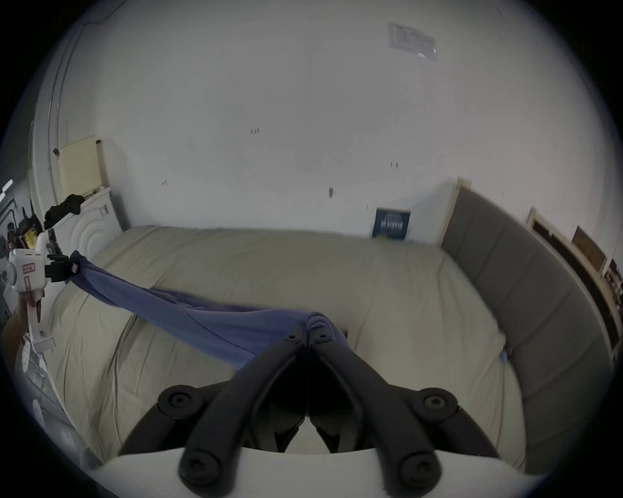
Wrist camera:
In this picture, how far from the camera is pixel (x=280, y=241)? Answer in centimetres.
Looks like 77.6 cm.
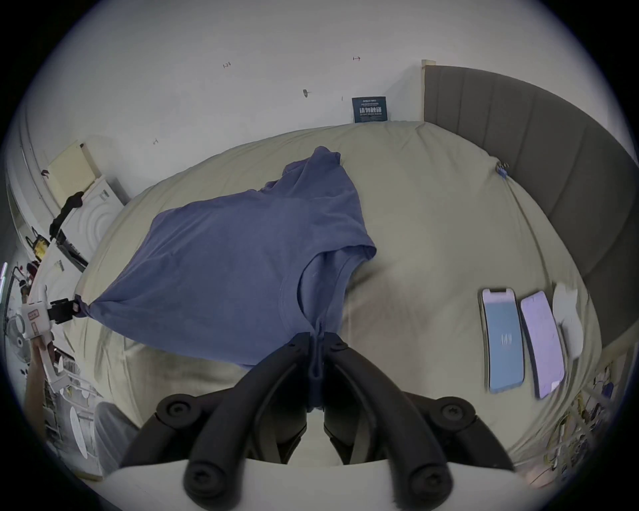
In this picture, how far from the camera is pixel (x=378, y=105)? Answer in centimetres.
Looks like 73.6 cm.
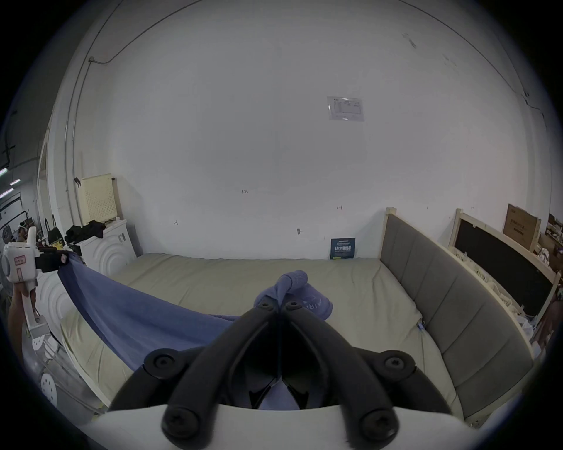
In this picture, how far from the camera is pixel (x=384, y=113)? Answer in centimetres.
Looks like 78.1 cm.
